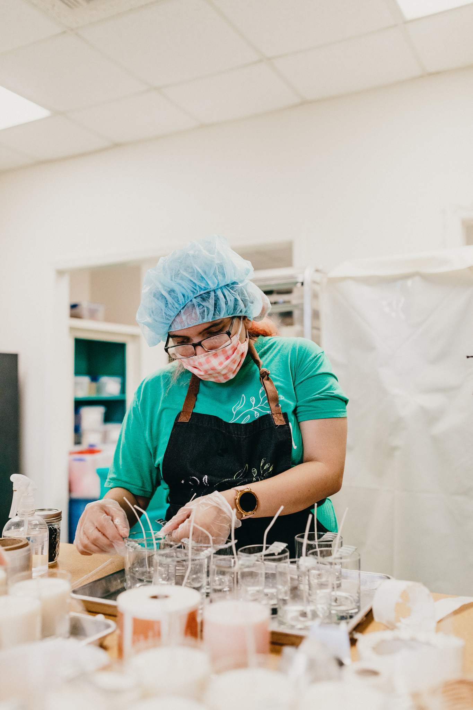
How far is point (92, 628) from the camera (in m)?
0.97
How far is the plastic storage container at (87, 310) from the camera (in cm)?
440.2
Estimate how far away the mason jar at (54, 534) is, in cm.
147.9
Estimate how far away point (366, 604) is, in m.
0.93
